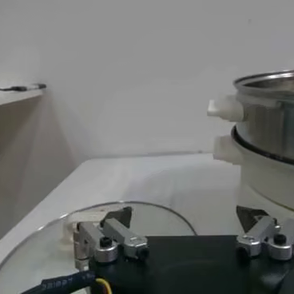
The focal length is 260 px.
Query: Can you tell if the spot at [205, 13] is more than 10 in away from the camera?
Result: yes
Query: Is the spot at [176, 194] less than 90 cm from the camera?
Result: yes
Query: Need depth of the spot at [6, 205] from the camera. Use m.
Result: approx. 0.942 m
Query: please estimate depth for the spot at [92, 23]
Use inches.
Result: approx. 27.1 in
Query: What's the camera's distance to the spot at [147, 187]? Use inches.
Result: approx. 23.0 in
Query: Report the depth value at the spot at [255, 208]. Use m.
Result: approx. 0.330 m
